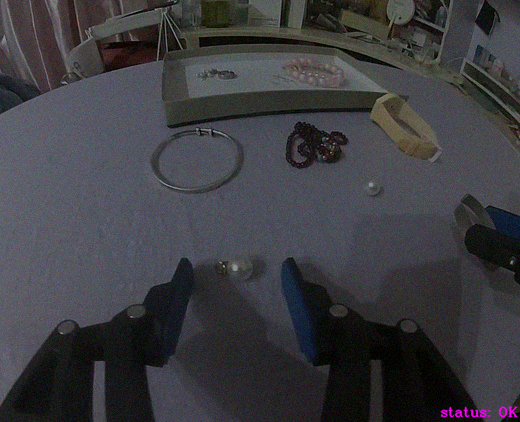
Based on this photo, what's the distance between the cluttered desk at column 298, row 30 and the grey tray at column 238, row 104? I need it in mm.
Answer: 707 millimetres.
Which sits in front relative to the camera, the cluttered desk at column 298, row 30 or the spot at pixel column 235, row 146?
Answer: The spot at pixel column 235, row 146.
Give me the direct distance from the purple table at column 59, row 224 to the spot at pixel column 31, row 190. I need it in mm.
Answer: 72 millimetres.
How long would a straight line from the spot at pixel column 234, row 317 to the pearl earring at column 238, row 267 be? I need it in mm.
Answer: 26 millimetres.
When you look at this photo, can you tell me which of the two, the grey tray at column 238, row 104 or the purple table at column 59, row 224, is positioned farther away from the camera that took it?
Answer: The grey tray.
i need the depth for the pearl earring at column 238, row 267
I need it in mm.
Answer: 124 millimetres.
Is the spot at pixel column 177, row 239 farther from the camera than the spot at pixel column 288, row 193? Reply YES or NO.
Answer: NO.
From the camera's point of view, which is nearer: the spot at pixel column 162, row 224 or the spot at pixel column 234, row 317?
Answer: The spot at pixel column 234, row 317.
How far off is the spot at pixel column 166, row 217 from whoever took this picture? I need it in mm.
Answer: 146 millimetres.
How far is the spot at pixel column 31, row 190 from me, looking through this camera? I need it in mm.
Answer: 149 millimetres.
